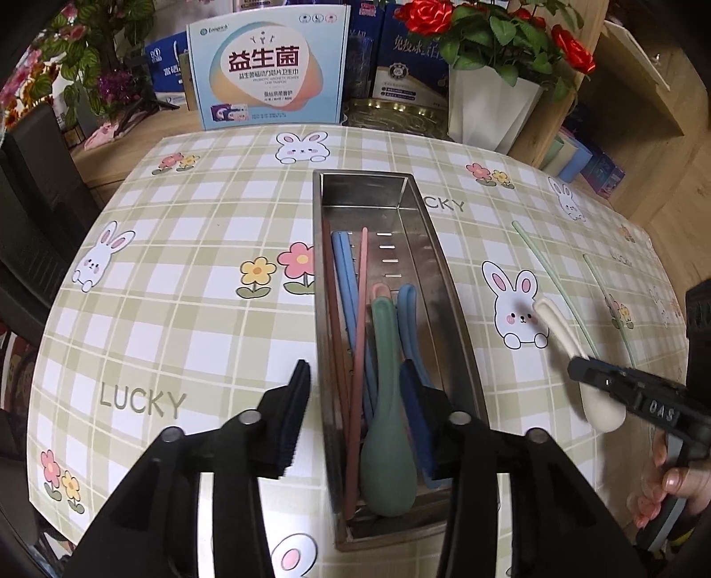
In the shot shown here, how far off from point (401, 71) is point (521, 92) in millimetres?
316

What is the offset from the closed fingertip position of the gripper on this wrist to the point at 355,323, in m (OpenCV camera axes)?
(0.002, -0.015, 0.065)

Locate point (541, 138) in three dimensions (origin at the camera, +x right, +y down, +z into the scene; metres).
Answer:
(0.331, -0.277, 0.339)

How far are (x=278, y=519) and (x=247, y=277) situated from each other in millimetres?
186

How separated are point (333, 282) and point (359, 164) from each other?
18.6 cm

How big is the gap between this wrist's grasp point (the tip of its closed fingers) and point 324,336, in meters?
0.030

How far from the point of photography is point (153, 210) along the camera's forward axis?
248 mm

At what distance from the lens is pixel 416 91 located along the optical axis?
1.649 ft

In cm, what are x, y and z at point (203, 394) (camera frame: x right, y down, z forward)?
(-10.6, 7.0, 16.3)

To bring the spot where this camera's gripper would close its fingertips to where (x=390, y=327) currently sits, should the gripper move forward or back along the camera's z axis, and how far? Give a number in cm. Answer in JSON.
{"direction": "forward", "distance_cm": 5.5}

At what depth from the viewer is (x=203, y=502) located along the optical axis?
0.403 ft

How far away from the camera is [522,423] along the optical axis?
17.2cm

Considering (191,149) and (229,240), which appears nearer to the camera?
(229,240)

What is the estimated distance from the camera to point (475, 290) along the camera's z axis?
23.3 cm

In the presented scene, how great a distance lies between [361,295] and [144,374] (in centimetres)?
18.6

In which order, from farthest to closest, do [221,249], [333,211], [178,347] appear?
1. [333,211]
2. [221,249]
3. [178,347]

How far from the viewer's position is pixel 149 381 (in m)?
0.159

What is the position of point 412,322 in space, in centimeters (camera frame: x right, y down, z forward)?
(4.3, 1.9, 19.8)

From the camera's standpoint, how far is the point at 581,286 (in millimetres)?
258

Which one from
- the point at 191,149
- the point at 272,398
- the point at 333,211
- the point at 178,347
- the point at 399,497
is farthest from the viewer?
the point at 191,149

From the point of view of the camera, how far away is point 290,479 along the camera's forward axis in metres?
0.143

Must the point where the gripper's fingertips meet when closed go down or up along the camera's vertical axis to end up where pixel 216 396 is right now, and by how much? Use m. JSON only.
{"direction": "down", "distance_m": 0.035}

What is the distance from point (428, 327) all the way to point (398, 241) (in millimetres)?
89

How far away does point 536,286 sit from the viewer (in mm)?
246

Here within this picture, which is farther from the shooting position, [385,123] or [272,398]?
[385,123]

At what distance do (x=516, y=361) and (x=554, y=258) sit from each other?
0.169m

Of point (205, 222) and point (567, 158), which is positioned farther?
point (567, 158)
